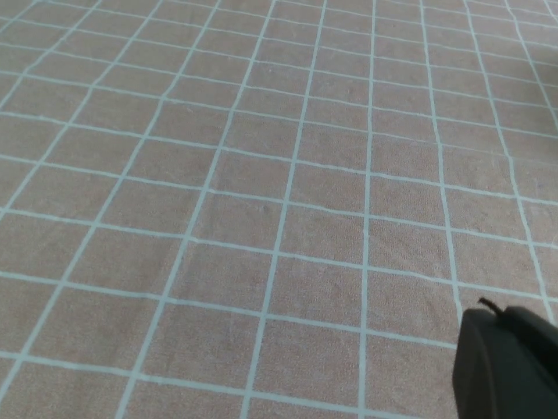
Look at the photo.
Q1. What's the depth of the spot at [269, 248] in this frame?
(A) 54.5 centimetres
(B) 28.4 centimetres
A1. B

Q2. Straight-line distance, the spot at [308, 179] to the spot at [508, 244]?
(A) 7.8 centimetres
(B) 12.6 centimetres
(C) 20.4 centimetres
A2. B

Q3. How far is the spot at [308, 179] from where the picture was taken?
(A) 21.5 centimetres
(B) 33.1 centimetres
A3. B

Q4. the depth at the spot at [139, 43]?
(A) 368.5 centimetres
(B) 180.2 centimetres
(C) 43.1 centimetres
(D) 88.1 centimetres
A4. C

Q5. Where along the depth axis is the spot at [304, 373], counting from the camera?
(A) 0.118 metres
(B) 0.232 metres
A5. B

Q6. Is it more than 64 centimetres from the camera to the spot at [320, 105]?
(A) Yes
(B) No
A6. B

